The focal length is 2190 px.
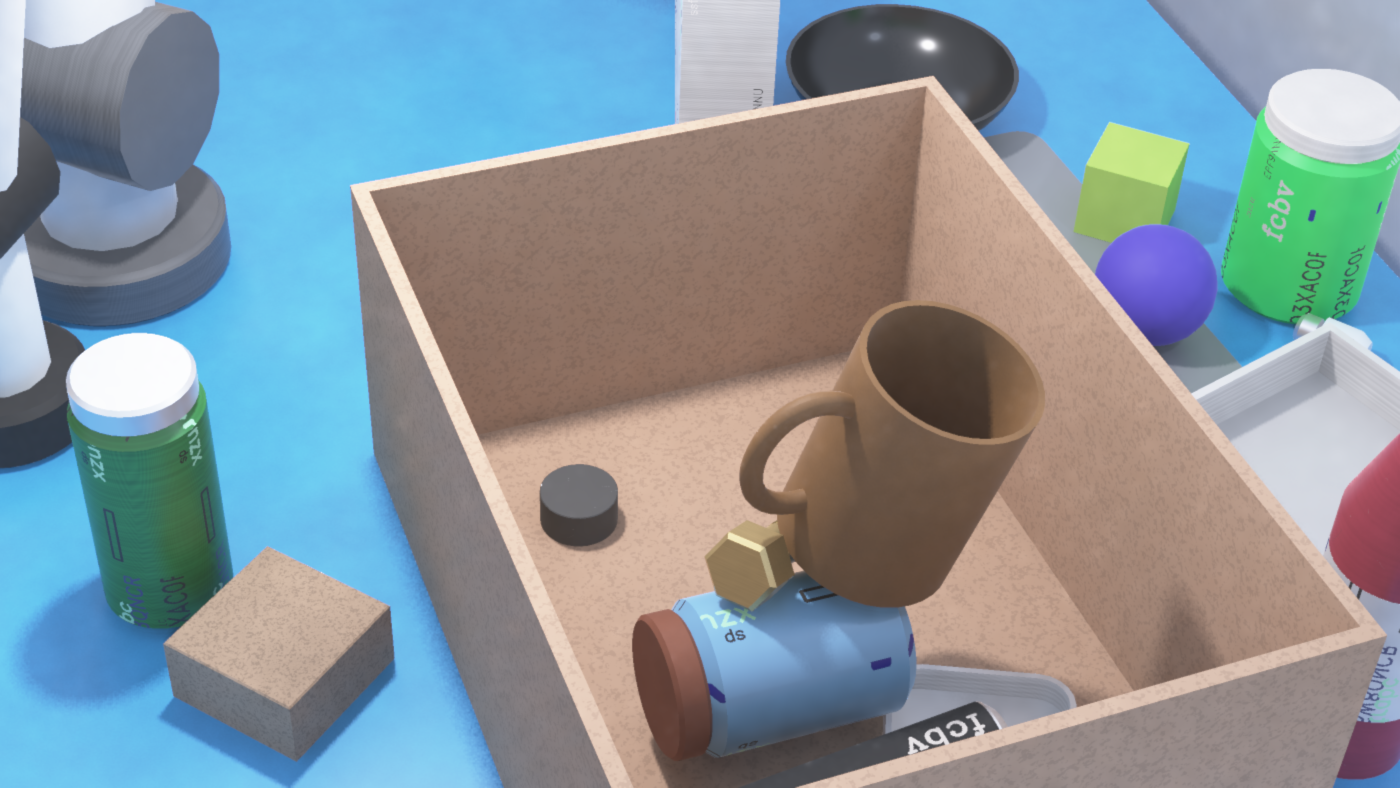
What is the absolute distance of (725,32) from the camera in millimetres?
1176

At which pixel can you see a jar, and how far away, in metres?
(1313, 195), 1.173 metres

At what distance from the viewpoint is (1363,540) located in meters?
0.911

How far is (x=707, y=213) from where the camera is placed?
3.604 feet

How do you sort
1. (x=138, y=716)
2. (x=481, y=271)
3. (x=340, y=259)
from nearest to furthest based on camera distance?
(x=138, y=716)
(x=481, y=271)
(x=340, y=259)

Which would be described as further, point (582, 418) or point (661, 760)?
point (582, 418)

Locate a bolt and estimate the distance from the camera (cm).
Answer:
(750, 564), 92.4 cm

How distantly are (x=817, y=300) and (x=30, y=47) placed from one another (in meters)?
0.427

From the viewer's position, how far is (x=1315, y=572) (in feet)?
2.794

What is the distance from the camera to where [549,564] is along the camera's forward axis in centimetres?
107.1

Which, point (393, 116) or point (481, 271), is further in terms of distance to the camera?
point (393, 116)

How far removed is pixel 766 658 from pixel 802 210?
28.3 centimetres

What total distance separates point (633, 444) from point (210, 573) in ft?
0.763

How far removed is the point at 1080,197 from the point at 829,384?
0.692 feet

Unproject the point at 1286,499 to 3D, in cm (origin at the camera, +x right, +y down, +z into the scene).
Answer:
(30.1, 5.4, 112.3)

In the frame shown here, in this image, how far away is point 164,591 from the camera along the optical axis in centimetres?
101.3

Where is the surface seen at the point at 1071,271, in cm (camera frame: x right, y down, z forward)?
(16.8, -5.5, 99.1)

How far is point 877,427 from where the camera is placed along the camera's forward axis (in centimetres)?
87.6

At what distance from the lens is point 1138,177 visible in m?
1.252
